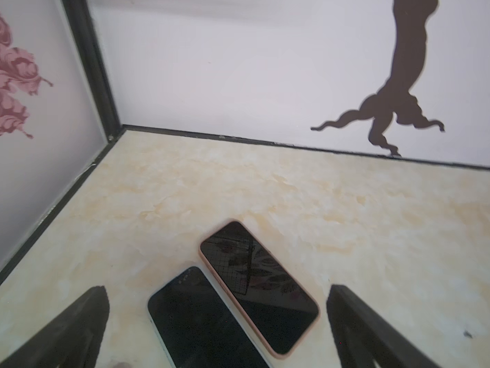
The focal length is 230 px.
Question: Verify: width of the phone at x=257, y=286 > 20cm?
Answer: nope

Question: Report the point-to-point distance between the phone at x=257, y=286 and the pink case at x=278, y=355. Answer in a sentence.
Answer: The vector from the phone at x=257, y=286 to the pink case at x=278, y=355 has a length of 6.3cm.

Question: Who is nearer to the camera, the pink case at x=278, y=355 or the phone at x=257, y=286? Answer in a sentence.
Answer: Between the pink case at x=278, y=355 and the phone at x=257, y=286, the one more in the foreground is the pink case.

